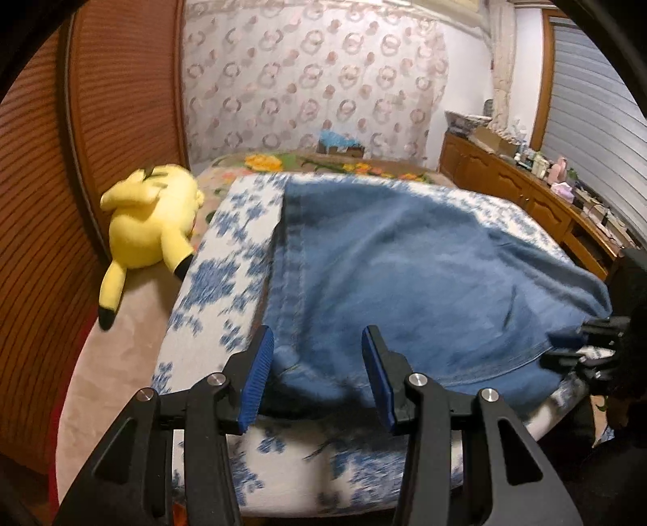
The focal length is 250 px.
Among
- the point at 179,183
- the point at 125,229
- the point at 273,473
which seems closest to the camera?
the point at 273,473

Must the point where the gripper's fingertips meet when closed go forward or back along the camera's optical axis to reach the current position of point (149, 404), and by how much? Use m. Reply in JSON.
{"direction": "back", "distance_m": 0.073}

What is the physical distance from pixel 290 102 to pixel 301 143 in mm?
370

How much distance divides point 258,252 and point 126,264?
1.373 feet

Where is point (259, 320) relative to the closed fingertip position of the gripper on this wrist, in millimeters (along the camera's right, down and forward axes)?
(-45, 4, 61)

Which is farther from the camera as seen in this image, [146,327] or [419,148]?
[419,148]

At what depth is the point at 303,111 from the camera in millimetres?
1721

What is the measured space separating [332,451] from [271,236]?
221 millimetres

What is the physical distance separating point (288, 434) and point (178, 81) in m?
1.298

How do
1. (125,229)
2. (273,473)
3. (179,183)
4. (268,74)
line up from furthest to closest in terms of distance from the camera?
(268,74), (179,183), (125,229), (273,473)

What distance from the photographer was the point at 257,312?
199 mm

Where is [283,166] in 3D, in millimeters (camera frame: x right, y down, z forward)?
(-171, -530, 1177)

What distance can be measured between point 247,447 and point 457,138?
7.978 feet

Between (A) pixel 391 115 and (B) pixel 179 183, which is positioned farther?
(A) pixel 391 115

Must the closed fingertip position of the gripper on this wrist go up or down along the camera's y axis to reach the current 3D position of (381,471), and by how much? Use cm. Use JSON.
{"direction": "down", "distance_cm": 8.7}

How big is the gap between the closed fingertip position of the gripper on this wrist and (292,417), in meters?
0.056

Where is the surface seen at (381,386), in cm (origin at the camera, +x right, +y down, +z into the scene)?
(2.1, 3.8, 7.5)

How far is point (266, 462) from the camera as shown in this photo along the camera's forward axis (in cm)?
11.5

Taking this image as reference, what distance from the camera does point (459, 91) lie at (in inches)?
61.69

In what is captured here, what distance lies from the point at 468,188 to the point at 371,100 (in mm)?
1085

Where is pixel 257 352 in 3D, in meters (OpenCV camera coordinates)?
(-0.022, 0.030, 0.089)

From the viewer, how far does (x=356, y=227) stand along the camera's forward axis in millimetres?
186

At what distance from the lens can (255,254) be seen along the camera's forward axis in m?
0.257

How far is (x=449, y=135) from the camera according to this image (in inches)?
71.89

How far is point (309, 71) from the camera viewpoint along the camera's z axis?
1.494 m

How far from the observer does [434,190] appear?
43.6 cm
